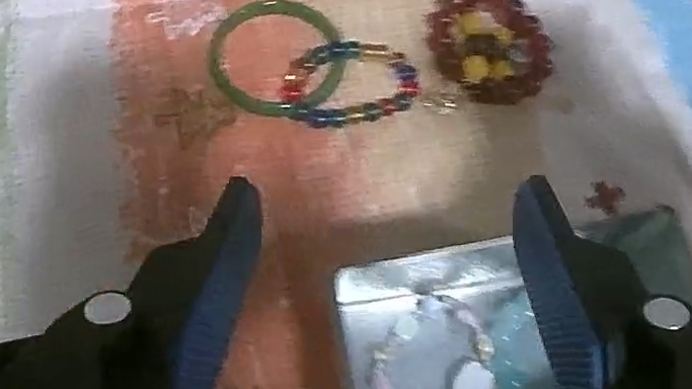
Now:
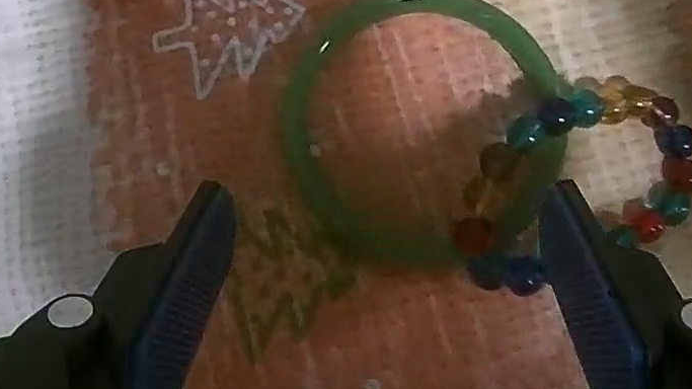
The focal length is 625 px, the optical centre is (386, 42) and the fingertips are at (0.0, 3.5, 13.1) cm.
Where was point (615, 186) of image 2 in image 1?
[371, 92]
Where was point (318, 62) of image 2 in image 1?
[229, 31]
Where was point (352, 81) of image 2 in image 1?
[244, 39]
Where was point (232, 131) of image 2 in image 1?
[184, 56]
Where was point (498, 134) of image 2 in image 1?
[311, 64]
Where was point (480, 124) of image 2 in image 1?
[304, 60]
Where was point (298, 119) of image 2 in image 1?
[217, 53]
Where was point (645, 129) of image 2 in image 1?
[390, 68]
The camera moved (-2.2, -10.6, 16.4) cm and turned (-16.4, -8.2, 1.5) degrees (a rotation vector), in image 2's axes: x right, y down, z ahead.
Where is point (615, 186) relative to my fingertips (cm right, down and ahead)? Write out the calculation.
Match in image 1: (371, 92)
Lens distortion: large, but it mostly cancels out here
Without the rotation = (371, 92) rotated by (16.4, 8.2, -1.5) degrees = (461, -90)
Disparity in y = -90 - 186 = -276 px
Pixels from centre = -90 - 42 = -132 px
Depth = (focal length × move down - pixels from centre × move ahead) / disparity = (625 × (-10.6) - (-132) × 16.4) / (-276) = (-6625 - (-2164.8)) / (-276) = -4460.2 / (-276) = 16.2 cm
Right of the camera ≈ 6.4 cm
Down from the camera ≈ 4.0 cm
Offset = (right, down, depth) - fingertips = (6.4, 4.0, 16.2) - (0.0, 3.5, 13.1) = (6.4, 0.5, 3.1) cm
Would closing now pinch that exact spot? no
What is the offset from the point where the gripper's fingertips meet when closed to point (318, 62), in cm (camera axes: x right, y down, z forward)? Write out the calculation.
Match in image 1: (229, 31)
Lens distortion: small
Without the rotation = (229, 31) rotated by (16.4, 8.2, -1.5) degrees = (314, -148)
Disparity in y = -148 - 62 = -210 px
Pixels from centre = -148 - 42 = -190 px
Depth = (focal length × move down - pixels from centre × move ahead) / disparity = (625 × (-10.6) - (-190) × 16.4) / (-210) = (-6625 - (-3116)) / (-210) = -3509 / (-210) = 16.7 cm
Right of the camera = (x - centre x) × depth / focal length = (318 - 386) × 16.7 / 625 = -1.8 cm
Down from the camera = (y - centre y) × depth / focal length = (62 - 42) × 16.7 / 625 = 0.5 cm
Offset = (right, down, depth) - fingertips = (-1.8, 0.5, 16.7) - (0.0, 3.5, 13.1) = (-1.8, -3.0, 3.6) cm
Would closing now pinch that exact spot? no
